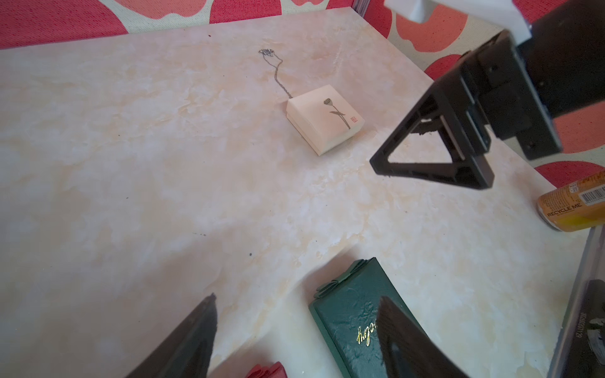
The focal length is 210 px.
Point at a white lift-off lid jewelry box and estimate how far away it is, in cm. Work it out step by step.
Position in the image: (324, 119)
Edge pixels: (300, 135), (344, 98)
Size in pixels = sqrt((344 - 300)^2 + (135 - 98)^2) = 57 px
Real size ≈ 9.2 cm
Distance from the camera = focal length * real size / size in pixels = 210 * 9.2 / 57 = 33.9 cm
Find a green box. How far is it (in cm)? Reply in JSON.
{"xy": [356, 323], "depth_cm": 19.3}
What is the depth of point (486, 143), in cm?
12.3
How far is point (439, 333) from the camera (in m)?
0.24
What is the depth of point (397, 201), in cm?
31.6
